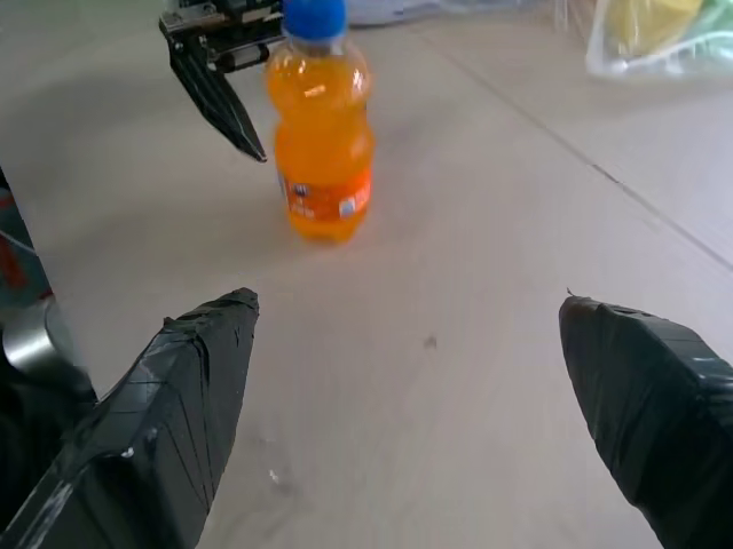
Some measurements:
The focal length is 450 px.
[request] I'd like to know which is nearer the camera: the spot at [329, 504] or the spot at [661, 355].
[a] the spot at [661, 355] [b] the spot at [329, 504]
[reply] [a] the spot at [661, 355]
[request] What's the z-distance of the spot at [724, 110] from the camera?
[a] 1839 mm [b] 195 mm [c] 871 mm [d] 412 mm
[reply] [d] 412 mm
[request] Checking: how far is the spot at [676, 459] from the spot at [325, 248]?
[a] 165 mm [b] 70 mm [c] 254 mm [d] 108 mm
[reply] [c] 254 mm
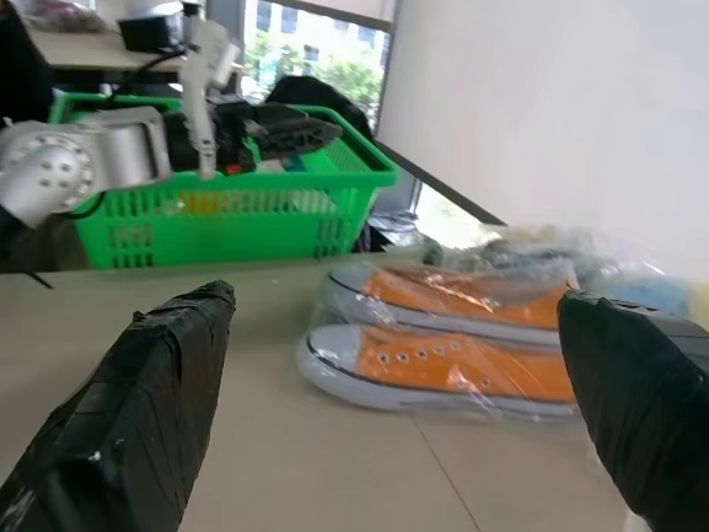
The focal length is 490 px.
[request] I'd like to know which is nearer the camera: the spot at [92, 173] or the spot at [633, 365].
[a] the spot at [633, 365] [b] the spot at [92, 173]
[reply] [a] the spot at [633, 365]
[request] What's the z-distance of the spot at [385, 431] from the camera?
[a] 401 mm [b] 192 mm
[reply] [a] 401 mm
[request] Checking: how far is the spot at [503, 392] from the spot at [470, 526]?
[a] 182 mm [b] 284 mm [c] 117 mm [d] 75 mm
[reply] [c] 117 mm
